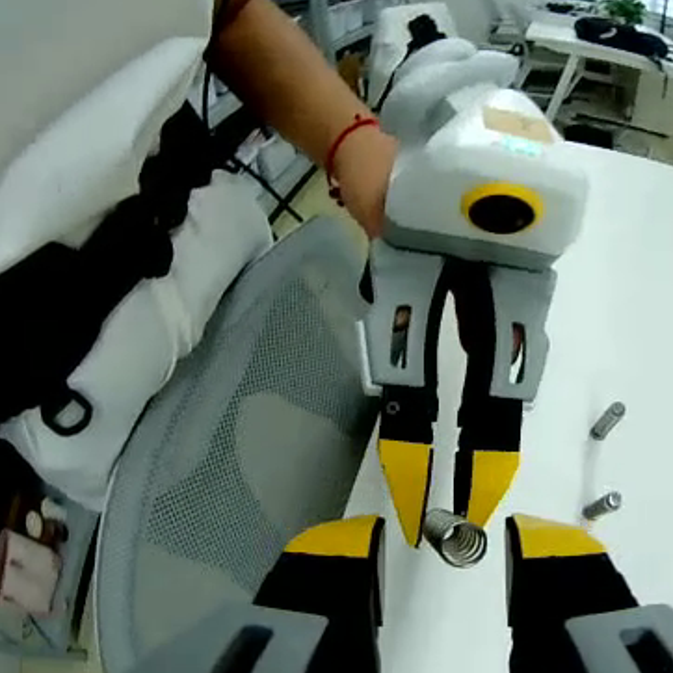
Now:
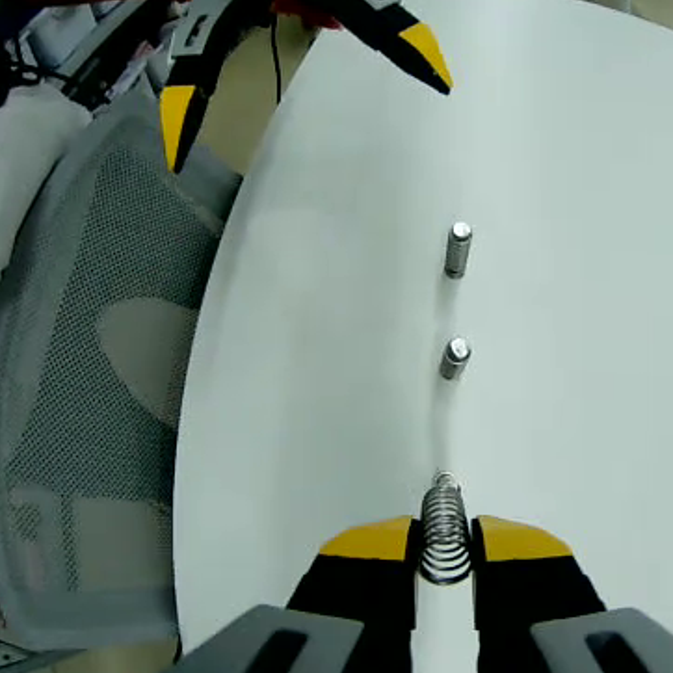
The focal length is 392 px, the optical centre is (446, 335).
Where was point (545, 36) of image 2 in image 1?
[648, 210]
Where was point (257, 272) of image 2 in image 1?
hidden
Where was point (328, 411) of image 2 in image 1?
[488, 541]
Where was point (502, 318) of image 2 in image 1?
[628, 473]
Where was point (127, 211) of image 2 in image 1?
[304, 331]
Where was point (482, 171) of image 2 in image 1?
[611, 348]
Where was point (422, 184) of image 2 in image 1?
[566, 356]
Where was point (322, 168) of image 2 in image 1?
hidden
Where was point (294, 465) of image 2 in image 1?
[453, 582]
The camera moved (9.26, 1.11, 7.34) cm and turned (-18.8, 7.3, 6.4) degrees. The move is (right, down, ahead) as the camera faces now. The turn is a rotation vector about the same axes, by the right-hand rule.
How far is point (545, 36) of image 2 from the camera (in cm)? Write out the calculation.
Match in image 1: (648, 210)
Lens distortion: too large to triangulate
Depth ~ 43.3 cm
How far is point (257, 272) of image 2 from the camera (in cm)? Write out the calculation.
Match in image 1: hidden, so can't triangulate
Depth ~ 29.8 cm
